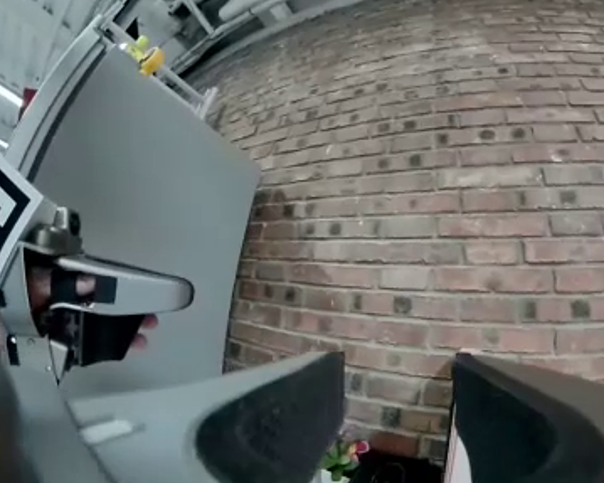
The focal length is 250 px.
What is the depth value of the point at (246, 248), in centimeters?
82

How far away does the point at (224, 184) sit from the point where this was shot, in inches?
26

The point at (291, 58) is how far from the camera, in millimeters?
1078

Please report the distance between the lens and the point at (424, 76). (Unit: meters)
0.62

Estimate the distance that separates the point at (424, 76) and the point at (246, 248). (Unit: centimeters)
77

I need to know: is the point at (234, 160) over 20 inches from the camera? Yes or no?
Yes

